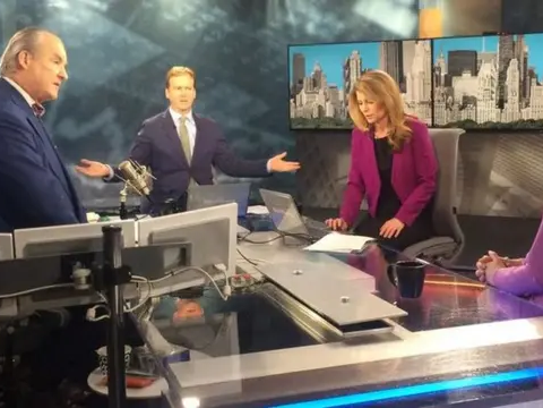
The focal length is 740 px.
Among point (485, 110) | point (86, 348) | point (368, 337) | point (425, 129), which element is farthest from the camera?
point (485, 110)

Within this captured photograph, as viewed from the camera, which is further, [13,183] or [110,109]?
[110,109]

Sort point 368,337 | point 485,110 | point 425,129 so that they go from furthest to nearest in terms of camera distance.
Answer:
point 485,110 > point 425,129 > point 368,337

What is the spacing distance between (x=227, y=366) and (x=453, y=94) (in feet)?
16.8

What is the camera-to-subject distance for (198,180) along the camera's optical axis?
437 cm

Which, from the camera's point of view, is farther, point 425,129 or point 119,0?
point 119,0

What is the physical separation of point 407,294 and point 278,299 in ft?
1.19

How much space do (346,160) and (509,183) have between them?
1474mm

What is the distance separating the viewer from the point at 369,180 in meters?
3.69

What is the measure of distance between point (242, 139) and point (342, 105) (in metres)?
1.18

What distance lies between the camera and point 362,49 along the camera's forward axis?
21.3 feet

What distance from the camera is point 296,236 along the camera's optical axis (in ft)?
9.86

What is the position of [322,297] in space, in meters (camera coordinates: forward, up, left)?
(1.92, -0.24, -0.13)

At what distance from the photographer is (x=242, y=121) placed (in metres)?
7.27

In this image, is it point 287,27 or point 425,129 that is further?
point 287,27

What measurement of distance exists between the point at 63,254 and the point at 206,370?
15.4 inches

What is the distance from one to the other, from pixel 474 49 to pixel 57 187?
4.34 m

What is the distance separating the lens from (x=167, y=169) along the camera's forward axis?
4.31m

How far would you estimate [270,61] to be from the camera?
7.22 metres

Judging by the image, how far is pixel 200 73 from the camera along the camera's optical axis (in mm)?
7038

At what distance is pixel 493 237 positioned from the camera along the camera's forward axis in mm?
6272

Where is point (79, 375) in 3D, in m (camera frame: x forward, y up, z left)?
(2.31, -0.53, 0.59)

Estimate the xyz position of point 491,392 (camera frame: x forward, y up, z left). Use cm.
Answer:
(146, -37, -44)
